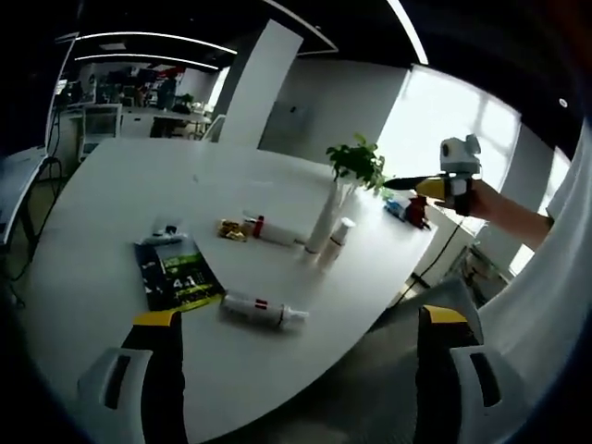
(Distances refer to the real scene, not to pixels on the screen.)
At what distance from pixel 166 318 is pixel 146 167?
2.091ft

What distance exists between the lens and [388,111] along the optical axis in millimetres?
2232

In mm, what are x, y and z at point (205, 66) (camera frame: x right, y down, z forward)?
(-3008, -4976, 4215)

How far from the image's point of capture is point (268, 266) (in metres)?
0.353

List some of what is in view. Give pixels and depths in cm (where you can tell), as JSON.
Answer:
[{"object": "small clear-capped bottle", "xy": [335, 241]}, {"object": "red band", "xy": [258, 225]}, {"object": "dark green sachet", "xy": [178, 275], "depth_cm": 24.7}, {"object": "tall white tube", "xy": [324, 220], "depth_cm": 35.6}]

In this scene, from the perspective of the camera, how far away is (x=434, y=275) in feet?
6.655

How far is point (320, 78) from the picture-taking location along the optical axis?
9.176 feet

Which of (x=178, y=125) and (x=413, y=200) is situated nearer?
(x=413, y=200)

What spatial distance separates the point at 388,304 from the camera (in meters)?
0.376

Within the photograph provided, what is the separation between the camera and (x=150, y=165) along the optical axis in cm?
50.5

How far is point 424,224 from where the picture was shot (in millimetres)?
1231

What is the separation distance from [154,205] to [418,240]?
43.80 inches

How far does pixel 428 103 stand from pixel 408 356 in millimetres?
2877

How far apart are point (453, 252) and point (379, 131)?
1.889 metres

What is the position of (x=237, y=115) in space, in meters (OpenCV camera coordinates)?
(-0.935, -1.592, 2.505)

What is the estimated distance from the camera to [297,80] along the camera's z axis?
309.9 cm

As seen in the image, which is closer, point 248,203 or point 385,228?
point 248,203

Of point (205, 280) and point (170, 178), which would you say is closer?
point (205, 280)
